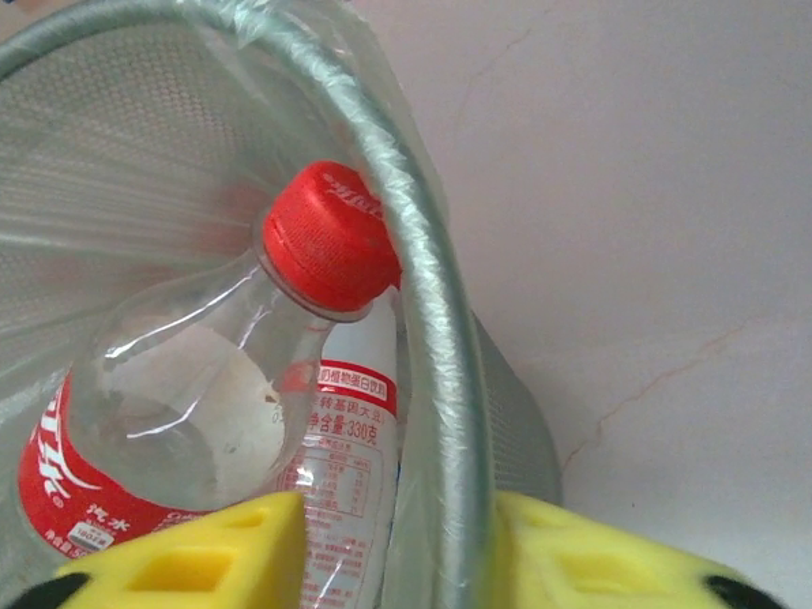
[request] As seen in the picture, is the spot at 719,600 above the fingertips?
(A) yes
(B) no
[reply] B
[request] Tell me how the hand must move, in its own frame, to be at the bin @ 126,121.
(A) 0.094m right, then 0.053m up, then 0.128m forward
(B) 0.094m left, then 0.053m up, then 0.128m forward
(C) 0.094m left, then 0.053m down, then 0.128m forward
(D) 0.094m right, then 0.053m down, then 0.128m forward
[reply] B
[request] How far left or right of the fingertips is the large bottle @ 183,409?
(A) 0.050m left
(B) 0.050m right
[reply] A
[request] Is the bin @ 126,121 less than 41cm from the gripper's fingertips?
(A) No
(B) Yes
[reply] B
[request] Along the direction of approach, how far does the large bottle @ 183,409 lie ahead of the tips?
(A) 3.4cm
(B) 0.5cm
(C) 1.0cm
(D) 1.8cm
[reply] A
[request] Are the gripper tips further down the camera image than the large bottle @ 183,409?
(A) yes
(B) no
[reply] A
